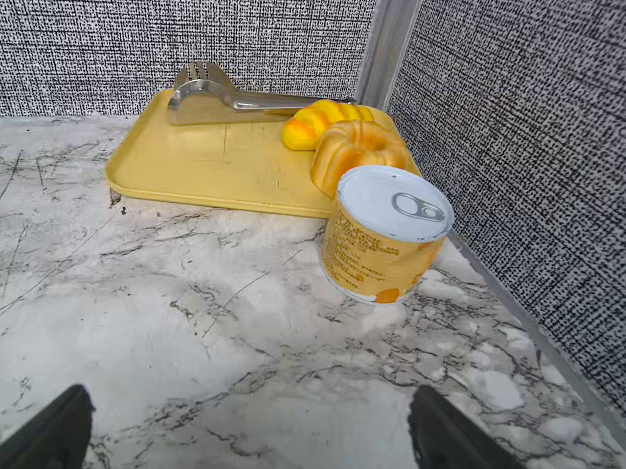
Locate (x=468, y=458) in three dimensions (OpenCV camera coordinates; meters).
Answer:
(0.033, 0.045, 0.080)

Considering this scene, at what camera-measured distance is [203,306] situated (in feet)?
0.699

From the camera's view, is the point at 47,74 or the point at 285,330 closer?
the point at 285,330

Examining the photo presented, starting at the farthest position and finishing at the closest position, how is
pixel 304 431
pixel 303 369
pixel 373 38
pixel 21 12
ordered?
1. pixel 373 38
2. pixel 21 12
3. pixel 303 369
4. pixel 304 431

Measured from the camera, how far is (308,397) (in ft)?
0.617

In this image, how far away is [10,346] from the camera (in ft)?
0.541

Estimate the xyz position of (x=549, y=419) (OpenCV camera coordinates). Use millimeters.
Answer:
(129, 97, 214)

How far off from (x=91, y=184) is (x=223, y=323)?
0.190m

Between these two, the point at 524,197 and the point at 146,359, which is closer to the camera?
the point at 146,359

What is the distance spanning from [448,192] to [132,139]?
0.363 m

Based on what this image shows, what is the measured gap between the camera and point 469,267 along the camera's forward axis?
11.60 inches

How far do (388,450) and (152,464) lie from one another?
0.384 feet

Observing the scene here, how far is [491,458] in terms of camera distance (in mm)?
76

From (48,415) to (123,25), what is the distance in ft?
1.393

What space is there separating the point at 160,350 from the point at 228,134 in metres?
0.262

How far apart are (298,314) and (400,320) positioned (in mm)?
71

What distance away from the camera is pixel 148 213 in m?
0.262

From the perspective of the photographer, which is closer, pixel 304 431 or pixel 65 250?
pixel 304 431

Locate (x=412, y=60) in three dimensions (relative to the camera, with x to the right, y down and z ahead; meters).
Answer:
(0.125, -0.212, 0.453)

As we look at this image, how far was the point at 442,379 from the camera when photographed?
21.7cm

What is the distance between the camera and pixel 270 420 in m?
0.175

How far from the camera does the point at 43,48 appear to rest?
1.090ft

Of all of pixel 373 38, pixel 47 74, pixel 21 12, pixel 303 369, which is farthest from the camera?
pixel 373 38
